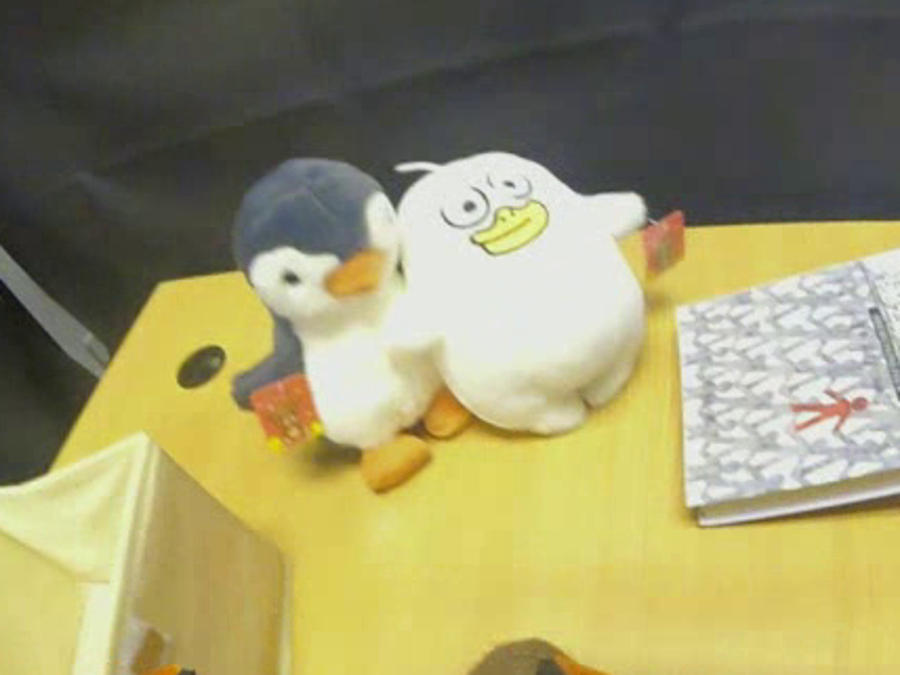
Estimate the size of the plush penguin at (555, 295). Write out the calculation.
True span ≈ 14.4 cm
Edge pixels: (406, 284), (643, 302)
Span in the image = √((643 − 406)² + (302 − 284)²) = 238 px
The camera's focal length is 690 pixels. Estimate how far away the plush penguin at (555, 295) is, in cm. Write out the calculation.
Depth = focal length × true span ÷ span in the image = 690 × 14.4 ÷ 238 = 41.7 cm
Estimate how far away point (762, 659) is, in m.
0.303
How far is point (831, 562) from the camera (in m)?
0.320
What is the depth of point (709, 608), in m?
0.335
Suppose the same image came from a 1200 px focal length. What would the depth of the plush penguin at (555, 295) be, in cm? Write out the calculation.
Depth = focal length × true span ÷ span in the image = 1200 × 14.4 ÷ 238 = 72.6 cm
